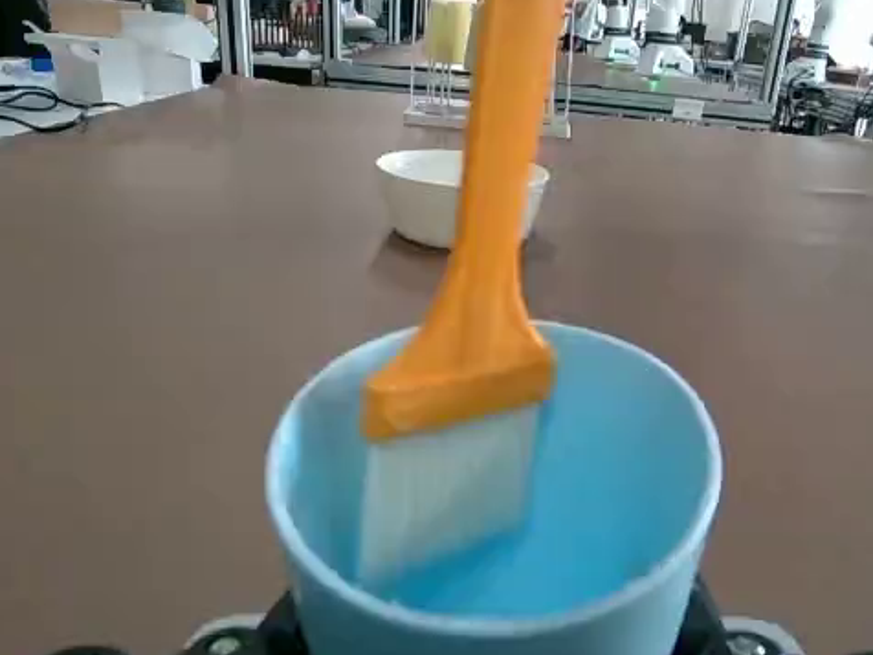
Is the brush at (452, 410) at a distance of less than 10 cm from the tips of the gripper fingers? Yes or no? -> Yes
